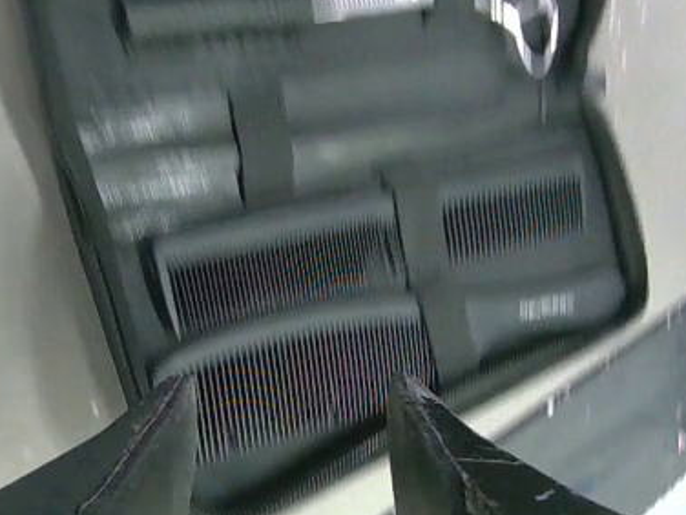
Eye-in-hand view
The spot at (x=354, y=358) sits 8.7 inches from the camera.
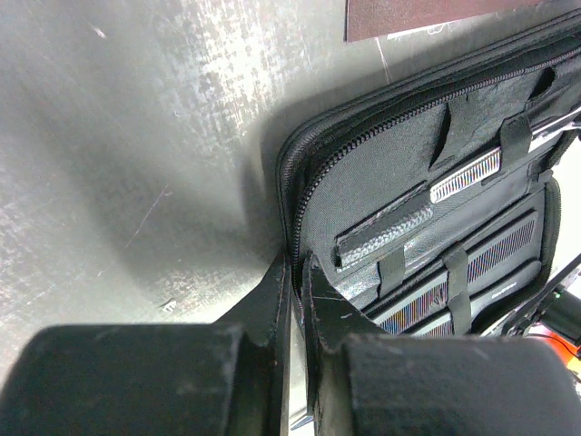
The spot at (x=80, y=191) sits 3.5 inches from the camera.
